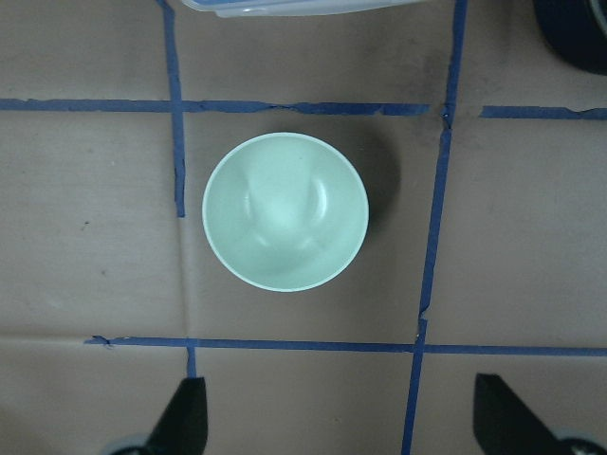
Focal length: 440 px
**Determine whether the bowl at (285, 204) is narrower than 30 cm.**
yes

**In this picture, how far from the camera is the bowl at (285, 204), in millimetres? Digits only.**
378

